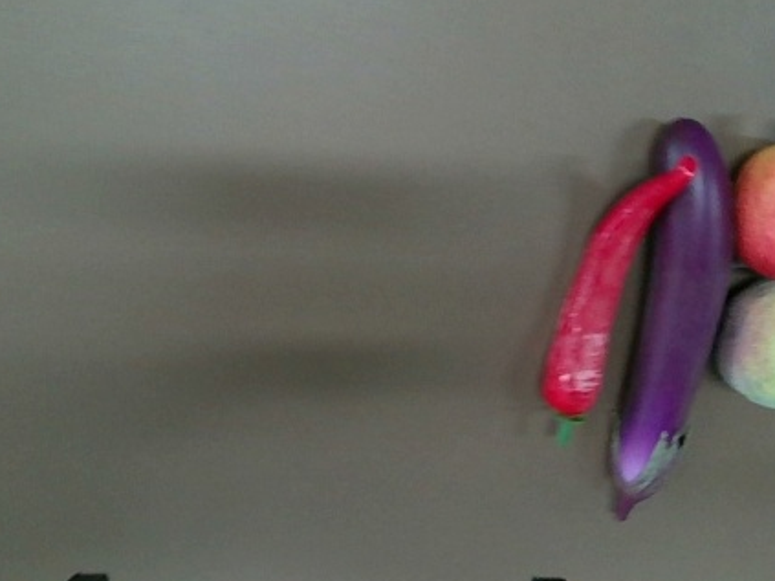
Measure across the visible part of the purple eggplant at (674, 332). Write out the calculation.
Real span ~ 21.9 cm
Opposite edges: (651, 494), (705, 127)
Apparent span = sqrt((705 - 651)**2 + (494 - 127)**2) = 371 px
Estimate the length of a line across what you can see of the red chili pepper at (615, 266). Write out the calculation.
Real span ~ 14.0 cm
Opposite edges: (554, 407), (655, 177)
Apparent span = sqrt((655 - 554)**2 + (407 - 177)**2) = 251 px
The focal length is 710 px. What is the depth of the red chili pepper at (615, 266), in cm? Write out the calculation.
Distance from the camera = focal length * real span / apparent span = 710 * 14.0 / 251 = 39.6 cm
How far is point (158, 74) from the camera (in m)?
0.346
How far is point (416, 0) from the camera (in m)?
0.350
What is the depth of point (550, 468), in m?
0.459
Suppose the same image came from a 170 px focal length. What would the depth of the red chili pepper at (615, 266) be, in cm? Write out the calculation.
Distance from the camera = focal length * real span / apparent span = 170 * 14.0 / 251 = 9.5 cm
